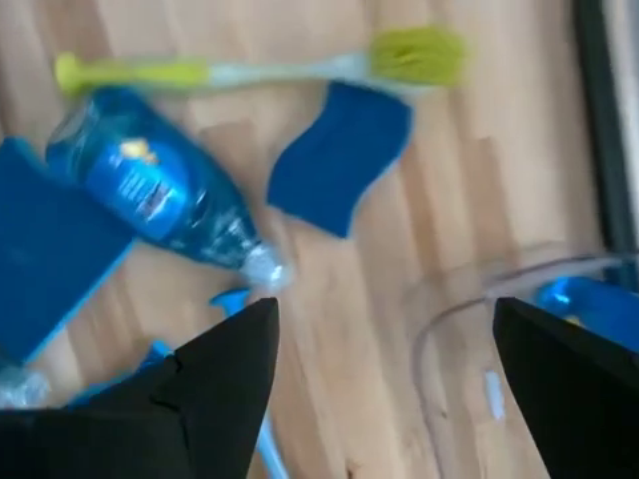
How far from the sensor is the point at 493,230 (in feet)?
1.023

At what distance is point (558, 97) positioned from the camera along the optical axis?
29.8 centimetres

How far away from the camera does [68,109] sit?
0.309m

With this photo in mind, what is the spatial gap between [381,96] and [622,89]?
16.8cm

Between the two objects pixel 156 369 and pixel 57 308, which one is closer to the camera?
pixel 156 369

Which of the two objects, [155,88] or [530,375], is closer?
[530,375]

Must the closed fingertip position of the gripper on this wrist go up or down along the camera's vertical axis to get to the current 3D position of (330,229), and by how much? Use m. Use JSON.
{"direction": "up", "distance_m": 0.026}

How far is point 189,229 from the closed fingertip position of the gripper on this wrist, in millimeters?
197

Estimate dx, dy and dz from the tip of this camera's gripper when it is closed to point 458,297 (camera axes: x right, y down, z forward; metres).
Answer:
(0.086, 0.025, 0.210)

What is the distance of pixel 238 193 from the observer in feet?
0.959

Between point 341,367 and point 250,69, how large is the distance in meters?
0.225

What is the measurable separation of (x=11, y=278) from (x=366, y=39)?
29.2 cm

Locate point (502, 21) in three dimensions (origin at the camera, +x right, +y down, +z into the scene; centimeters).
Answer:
(12.9, -15.3, 29.3)

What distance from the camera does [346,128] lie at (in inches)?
11.53

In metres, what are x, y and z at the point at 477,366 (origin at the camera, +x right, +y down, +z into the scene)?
(0.122, 0.098, 0.324)

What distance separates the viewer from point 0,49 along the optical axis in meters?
0.306

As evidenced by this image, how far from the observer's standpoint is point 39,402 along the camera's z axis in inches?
12.86

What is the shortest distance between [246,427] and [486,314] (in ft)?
0.895

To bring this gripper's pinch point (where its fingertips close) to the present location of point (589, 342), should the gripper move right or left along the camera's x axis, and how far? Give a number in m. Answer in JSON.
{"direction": "right", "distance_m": 0.030}

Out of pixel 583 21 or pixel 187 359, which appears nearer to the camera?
pixel 187 359

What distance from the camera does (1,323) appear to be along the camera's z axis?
30.9cm

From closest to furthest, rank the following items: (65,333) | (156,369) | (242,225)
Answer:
(156,369) → (242,225) → (65,333)

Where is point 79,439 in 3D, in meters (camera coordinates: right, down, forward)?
(-0.022, 0.018, 0.041)

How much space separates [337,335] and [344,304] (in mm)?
25

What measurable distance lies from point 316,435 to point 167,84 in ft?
0.908

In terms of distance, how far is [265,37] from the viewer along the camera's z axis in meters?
0.300

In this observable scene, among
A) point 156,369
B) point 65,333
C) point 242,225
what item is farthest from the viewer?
point 65,333
